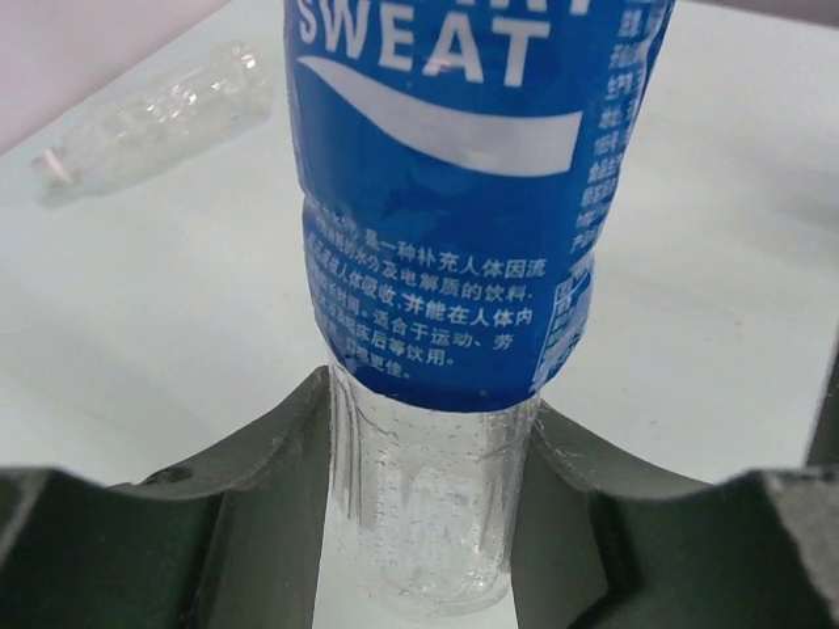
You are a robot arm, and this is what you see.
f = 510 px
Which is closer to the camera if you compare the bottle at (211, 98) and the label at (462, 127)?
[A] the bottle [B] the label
B
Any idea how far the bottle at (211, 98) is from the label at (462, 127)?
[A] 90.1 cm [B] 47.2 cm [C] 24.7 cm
B
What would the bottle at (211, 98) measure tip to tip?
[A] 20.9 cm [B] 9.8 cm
A
